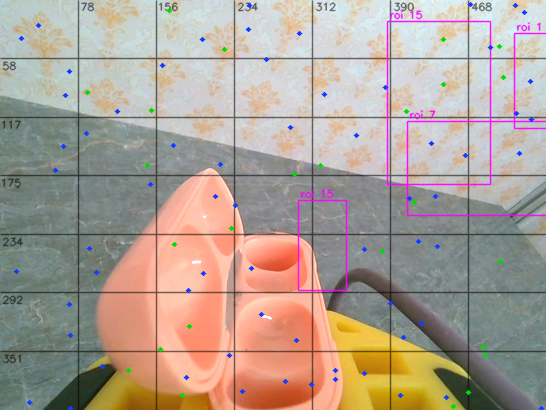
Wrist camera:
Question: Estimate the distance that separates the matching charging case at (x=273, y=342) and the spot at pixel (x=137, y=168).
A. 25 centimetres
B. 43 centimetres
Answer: B

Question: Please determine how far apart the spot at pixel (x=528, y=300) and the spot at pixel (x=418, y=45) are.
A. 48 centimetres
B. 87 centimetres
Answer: A

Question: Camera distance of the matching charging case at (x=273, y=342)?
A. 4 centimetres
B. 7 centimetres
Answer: B

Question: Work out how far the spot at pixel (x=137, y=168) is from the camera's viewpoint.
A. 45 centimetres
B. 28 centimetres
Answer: A

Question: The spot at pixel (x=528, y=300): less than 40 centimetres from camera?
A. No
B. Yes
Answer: A

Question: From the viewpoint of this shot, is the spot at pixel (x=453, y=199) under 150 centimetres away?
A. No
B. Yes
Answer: B

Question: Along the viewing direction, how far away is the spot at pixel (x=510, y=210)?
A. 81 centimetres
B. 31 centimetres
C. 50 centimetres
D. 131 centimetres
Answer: A

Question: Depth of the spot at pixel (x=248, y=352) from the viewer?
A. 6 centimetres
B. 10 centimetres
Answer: A

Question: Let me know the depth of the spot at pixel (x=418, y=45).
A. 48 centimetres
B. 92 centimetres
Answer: A

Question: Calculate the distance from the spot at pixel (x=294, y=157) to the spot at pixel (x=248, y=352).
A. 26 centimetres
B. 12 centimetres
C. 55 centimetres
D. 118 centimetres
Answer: C

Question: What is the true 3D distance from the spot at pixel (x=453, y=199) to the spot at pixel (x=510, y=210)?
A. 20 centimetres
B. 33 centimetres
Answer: A

